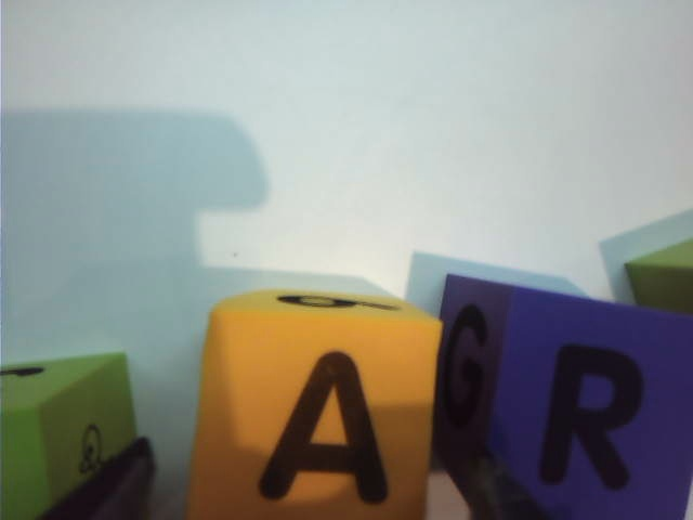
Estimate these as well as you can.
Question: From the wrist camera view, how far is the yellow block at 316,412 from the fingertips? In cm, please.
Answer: 1.0

